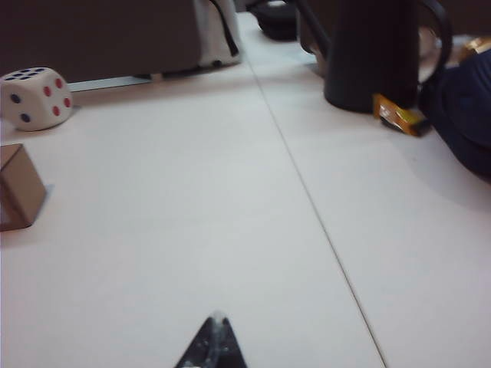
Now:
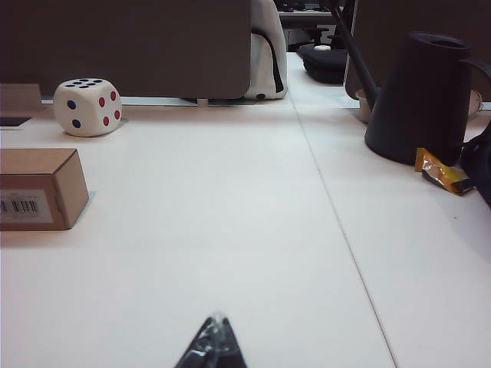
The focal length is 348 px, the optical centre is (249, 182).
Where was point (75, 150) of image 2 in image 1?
[20, 145]
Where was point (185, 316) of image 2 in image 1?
[157, 294]
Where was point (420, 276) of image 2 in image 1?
[382, 220]
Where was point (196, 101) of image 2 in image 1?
[149, 77]
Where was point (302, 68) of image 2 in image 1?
[257, 27]
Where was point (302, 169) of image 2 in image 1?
[264, 133]
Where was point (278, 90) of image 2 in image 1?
[233, 54]
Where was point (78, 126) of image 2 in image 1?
[27, 120]
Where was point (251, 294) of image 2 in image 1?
[221, 263]
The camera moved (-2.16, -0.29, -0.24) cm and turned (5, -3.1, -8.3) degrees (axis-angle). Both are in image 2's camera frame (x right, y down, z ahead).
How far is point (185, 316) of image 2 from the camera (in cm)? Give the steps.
Match in image 1: (157, 294)
Lens distortion: small
Without the rotation = (157, 294) rotated by (-5, 3.1, 8.3) degrees = (157, 313)
Disparity in x = 157 - 185 = -28 px
Pixels from centre = 157 - 249 = -92 px
Depth = (focal length * move right - pixels from centre * move ahead) / disparity = (348 * (-2.16) - (-92) * (-0.24)) / (-28) = (-751.68 - 22.08) / (-28) = -773.76 / (-28) = 27.6 cm
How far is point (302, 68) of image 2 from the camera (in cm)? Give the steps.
Match in image 1: (257, 27)
Lens distortion: small
Without the rotation = (257, 27) rotated by (-5, 3.1, 8.3) degrees = (295, 65)
Disparity in x = 295 - 302 = -7 px, too small to triangulate
Estimated depth: about 111.7 cm
